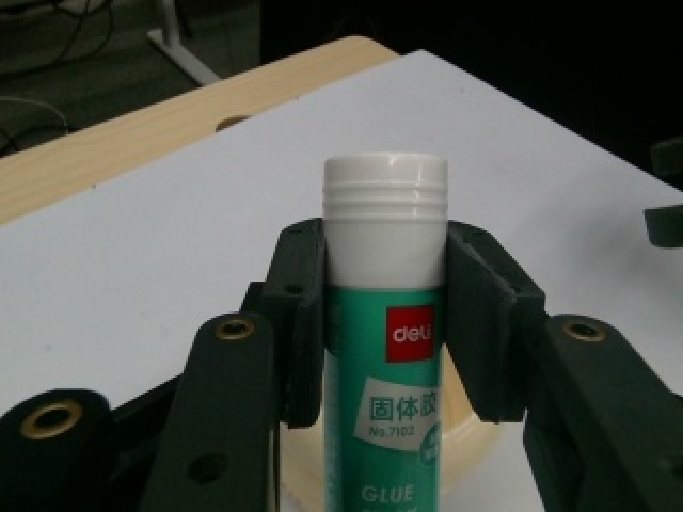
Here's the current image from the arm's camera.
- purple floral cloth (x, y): purple floral cloth not found
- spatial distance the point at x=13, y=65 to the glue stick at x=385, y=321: 187.4 centimeters
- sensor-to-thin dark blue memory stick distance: no thin dark blue memory stick visible
